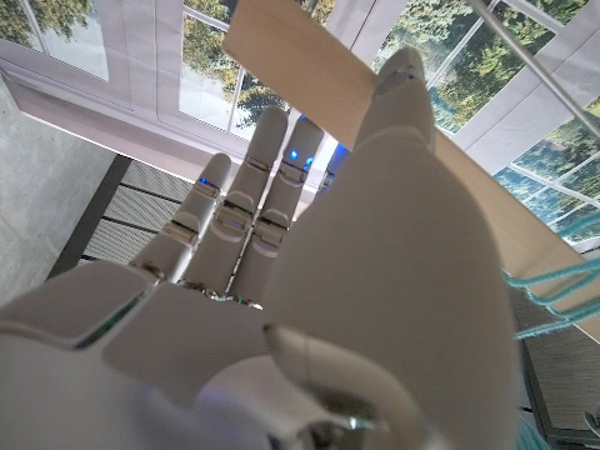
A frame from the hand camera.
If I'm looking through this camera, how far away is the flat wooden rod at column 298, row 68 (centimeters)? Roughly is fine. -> ~12 centimeters
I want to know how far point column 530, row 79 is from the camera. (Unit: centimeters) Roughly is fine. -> ~52 centimeters
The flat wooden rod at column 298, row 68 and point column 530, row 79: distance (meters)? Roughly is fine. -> ~0.58 meters
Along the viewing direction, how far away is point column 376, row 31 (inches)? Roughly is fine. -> ~19 inches
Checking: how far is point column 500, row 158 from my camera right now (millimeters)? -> ~644 millimeters
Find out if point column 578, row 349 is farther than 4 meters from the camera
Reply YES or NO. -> NO
